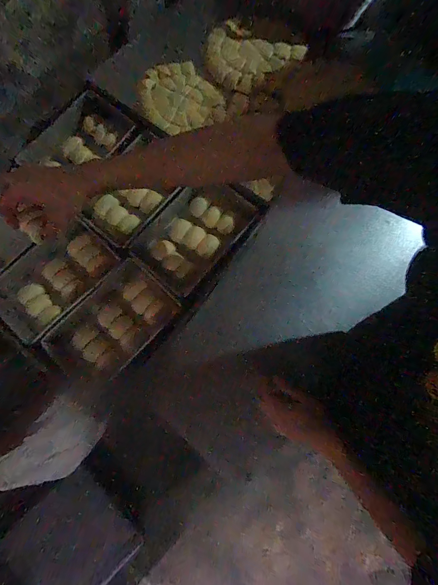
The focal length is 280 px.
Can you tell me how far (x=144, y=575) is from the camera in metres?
1.214

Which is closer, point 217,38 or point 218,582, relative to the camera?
point 217,38

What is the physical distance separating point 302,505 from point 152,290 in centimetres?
132.9

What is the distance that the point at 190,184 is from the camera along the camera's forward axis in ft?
2.008

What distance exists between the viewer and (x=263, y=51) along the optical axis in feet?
2.133

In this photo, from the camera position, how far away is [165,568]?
123.2 cm

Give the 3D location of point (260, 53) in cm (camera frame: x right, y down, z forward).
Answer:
(9.6, -54.7, 64.9)

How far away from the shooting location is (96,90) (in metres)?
0.523

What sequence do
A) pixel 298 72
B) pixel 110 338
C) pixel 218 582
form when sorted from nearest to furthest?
1. pixel 110 338
2. pixel 298 72
3. pixel 218 582

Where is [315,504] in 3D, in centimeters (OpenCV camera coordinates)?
(43.4, 95.3, 127.3)

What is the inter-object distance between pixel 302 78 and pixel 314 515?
1609mm

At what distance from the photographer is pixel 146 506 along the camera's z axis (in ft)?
3.484

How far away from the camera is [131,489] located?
102.0 centimetres

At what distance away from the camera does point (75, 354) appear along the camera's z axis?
47.0 centimetres

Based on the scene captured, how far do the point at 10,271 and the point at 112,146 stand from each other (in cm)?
31.0

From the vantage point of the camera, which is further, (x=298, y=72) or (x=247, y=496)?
(x=247, y=496)

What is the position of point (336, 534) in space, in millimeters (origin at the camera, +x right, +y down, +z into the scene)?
(506, 1045, 1223)

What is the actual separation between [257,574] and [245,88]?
1.747 meters

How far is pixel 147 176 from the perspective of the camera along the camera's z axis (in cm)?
59.9

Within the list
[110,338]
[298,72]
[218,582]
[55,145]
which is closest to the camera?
[110,338]

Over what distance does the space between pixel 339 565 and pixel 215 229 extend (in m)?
1.531

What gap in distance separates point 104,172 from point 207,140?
227 millimetres

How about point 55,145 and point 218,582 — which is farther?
point 218,582
